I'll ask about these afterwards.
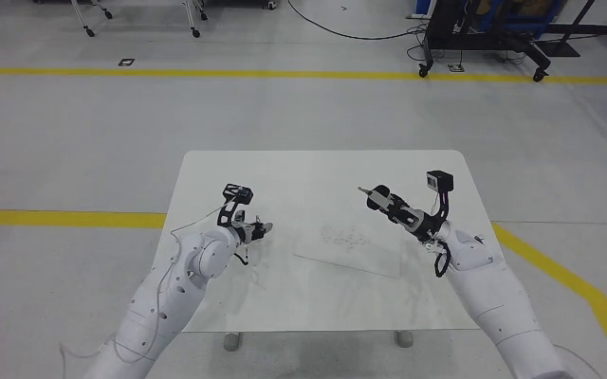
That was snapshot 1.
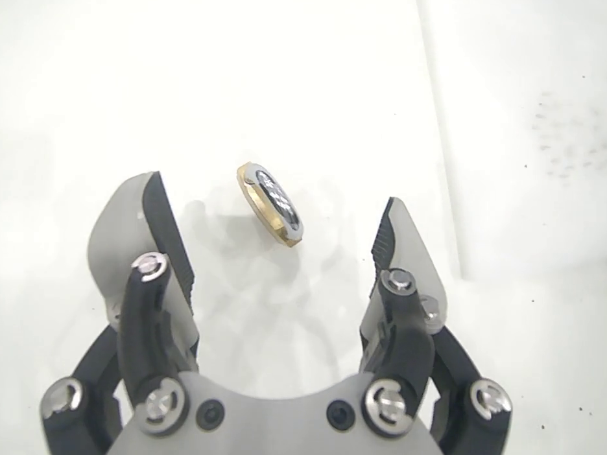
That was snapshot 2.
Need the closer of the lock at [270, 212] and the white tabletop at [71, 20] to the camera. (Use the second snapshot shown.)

The lock

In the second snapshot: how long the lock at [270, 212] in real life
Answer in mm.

45 mm

